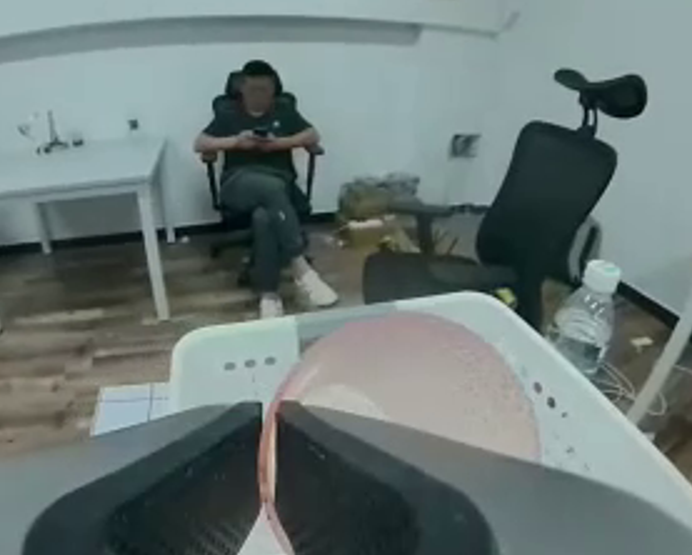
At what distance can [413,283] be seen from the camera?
130.3cm

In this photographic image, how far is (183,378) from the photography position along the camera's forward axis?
23.3 cm

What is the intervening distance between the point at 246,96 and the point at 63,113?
1198 millimetres

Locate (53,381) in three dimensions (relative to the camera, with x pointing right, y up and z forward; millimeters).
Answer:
(-1225, -495, 1329)

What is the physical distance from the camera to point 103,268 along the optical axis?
6.849 ft

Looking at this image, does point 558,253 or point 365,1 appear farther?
point 365,1

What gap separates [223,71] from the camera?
2052mm

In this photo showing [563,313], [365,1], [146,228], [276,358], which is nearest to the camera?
[276,358]

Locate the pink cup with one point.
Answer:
[430,378]

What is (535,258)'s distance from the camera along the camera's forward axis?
1108 mm

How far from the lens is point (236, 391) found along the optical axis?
0.28m

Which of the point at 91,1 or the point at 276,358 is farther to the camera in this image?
the point at 91,1

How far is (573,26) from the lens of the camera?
6.472 ft

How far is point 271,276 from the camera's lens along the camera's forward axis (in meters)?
1.77

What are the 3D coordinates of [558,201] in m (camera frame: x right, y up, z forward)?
(0.630, 0.206, 1.067)

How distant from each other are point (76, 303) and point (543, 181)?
2234mm

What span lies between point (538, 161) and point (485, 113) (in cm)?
191.3

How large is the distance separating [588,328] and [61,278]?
8.292 ft
